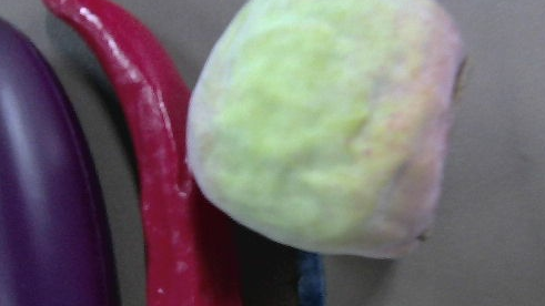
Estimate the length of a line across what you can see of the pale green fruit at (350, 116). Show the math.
True size: about 6.0 cm
Edge pixels: (194, 89), (447, 133)
Size in pixels = sqrt((447 - 194)^2 + (133 - 89)^2) = 257 px
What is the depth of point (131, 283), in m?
0.187
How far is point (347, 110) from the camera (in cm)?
10.6
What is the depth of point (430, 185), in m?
0.114
